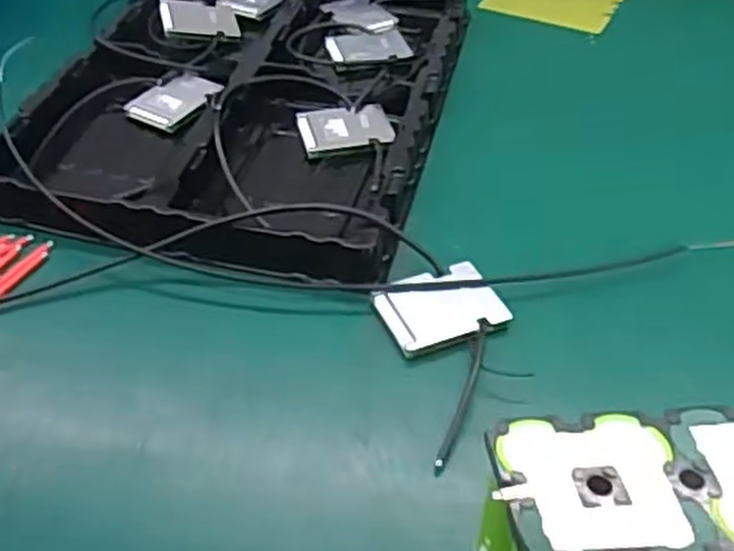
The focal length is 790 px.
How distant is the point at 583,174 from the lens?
810 mm

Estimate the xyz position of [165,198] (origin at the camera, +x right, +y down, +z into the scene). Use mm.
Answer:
(-152, -58, 584)

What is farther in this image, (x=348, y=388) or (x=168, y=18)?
(x=168, y=18)

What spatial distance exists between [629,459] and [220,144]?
43.9 centimetres

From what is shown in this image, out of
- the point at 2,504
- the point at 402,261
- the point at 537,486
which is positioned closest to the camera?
the point at 537,486

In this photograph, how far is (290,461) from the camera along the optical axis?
0.475 metres

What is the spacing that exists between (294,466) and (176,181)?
9.78 inches

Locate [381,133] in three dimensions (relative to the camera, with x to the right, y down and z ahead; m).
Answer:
(0.011, -0.125, 0.699)

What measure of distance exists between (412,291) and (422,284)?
0.012m

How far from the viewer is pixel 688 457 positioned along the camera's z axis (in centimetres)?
31.2

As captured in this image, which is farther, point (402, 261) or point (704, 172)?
point (704, 172)

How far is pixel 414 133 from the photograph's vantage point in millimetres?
659

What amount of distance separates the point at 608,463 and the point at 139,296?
0.375 m

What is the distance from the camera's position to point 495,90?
84.7cm

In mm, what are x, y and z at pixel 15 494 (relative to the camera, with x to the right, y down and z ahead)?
(-207, 129, 455)

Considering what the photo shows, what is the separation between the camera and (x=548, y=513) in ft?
0.953

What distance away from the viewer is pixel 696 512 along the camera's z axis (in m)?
0.294

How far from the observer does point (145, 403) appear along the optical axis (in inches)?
19.81

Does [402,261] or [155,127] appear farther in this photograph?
[155,127]

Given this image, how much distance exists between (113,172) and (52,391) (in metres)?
0.234

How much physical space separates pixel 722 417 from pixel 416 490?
0.184 meters

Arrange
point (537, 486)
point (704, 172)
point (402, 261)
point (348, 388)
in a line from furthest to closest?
1. point (704, 172)
2. point (402, 261)
3. point (348, 388)
4. point (537, 486)

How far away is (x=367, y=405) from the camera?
0.505 m
